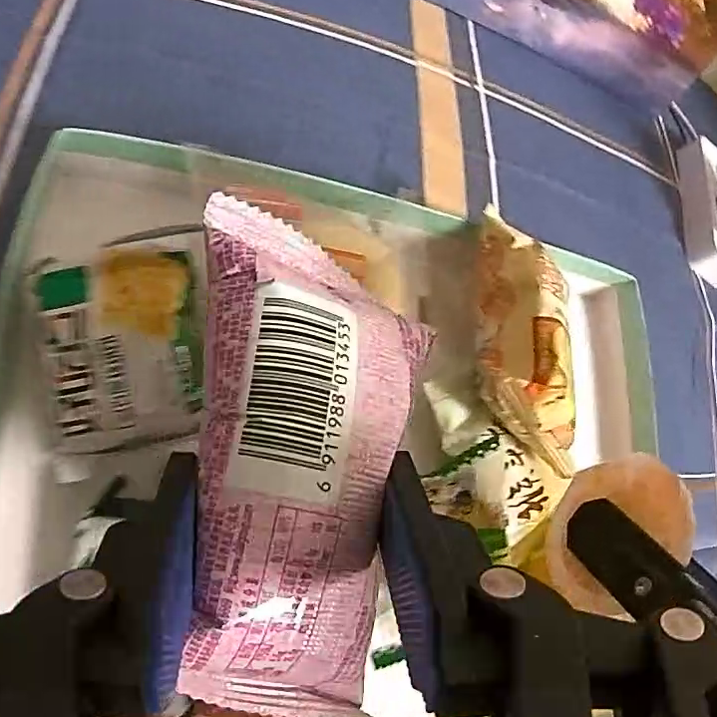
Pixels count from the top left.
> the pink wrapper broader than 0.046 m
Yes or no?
no
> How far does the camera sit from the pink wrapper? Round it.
Maybe 0.11 m.
